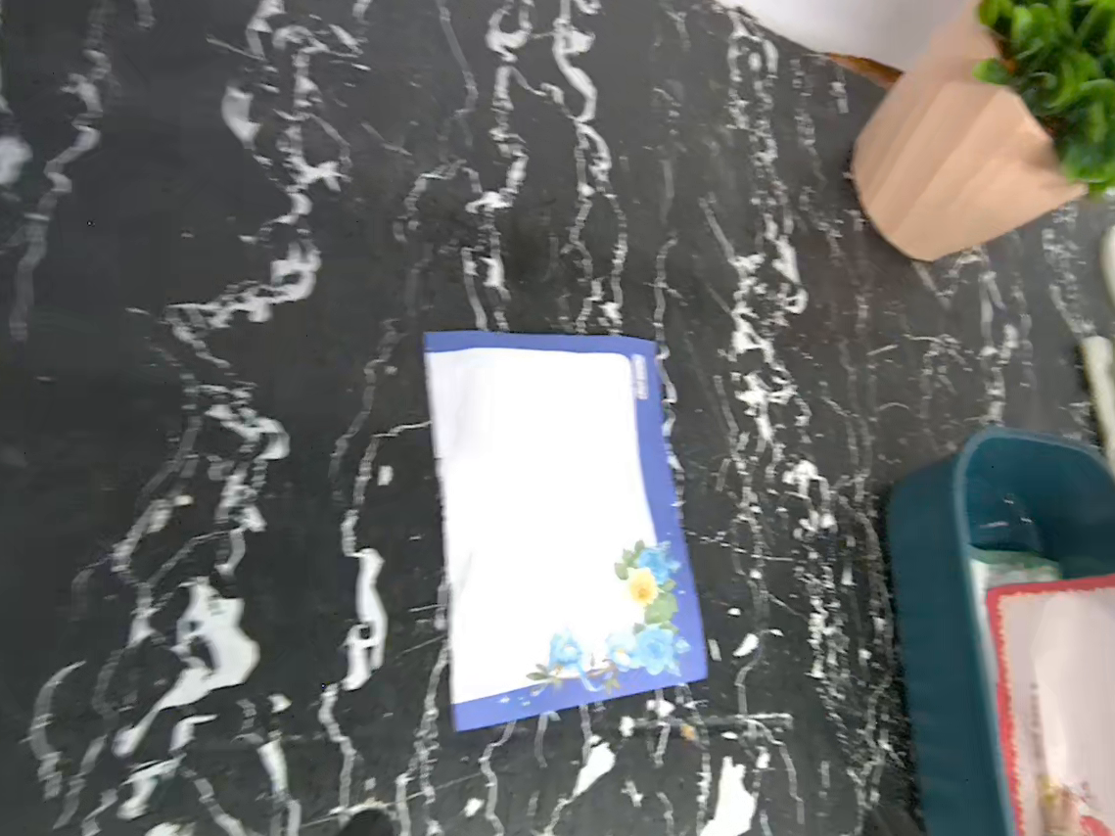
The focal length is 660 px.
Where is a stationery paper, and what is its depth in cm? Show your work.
Location: (576, 622)
Endpoints: (551, 335), (581, 703)
Apparent size = √((581 − 551)² + (703 − 335)²) = 369 px
True size ≈ 16.4 cm
Distance from the camera = focal length × true size ÷ apparent size = 660 × 16.4 ÷ 369 = 29.3 cm
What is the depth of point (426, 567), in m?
0.28
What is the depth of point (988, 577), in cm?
41.5
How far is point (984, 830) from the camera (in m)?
0.31
